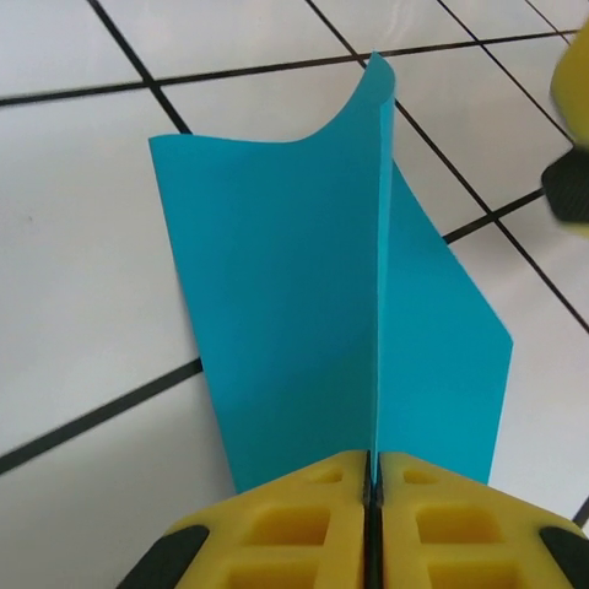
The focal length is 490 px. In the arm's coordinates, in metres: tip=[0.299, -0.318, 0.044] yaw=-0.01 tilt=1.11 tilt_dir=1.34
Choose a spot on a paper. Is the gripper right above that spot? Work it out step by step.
Paper: at (282, 271)
Going straight down, the gripper lands at: (316, 508)
Error right in the image ≈ -0.016 m
Error up in the image ≈ 0.066 m
Image right, in the arm's axes = (cos(yaw), sin(yaw)) = (cos(-0.01), sin(-0.01)) = (1.000, -0.010)
Image up, in the arm's axes = (-sin(yaw), cos(yaw)) = (0.010, 1.000)
Move = error right * image right + error up * image up = -0.016 * (1.000, -0.010) + 0.066 * (0.010, 1.000) = (-0.015, 0.066) m
Goal = tip + move = (0.299, -0.318) + (-0.015, 0.066) = (0.284, -0.252) m
Distance to move = sqrt((-0.015)^2 + 0.066^2) = 0.068 m
Lined up (within 0.02 m)? 0.068 >= 0.02, so no
